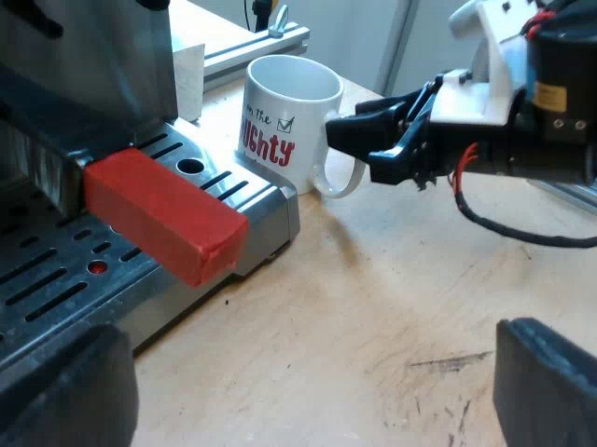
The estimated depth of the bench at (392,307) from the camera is 41.7 cm.
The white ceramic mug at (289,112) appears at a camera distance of 43.7 cm.
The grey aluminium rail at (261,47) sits 65.8 cm from the camera.
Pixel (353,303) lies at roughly 41.4 cm from the camera.
